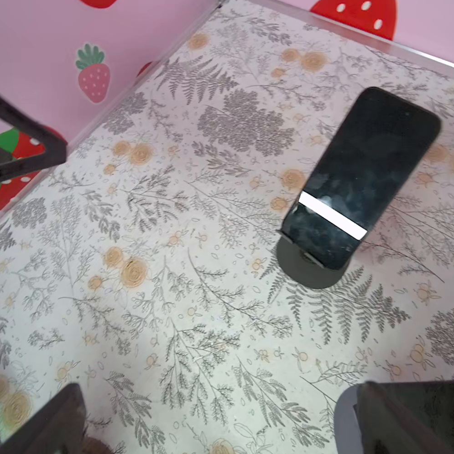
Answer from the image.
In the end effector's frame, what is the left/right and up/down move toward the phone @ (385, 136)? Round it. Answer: 5 inches to the right and 1 inch up.
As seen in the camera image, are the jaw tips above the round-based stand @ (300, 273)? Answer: No.
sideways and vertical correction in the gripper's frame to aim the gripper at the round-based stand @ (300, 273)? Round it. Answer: Go 4 inches to the right and 5 inches down.
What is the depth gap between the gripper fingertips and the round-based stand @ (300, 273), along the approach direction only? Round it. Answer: ~9 inches.
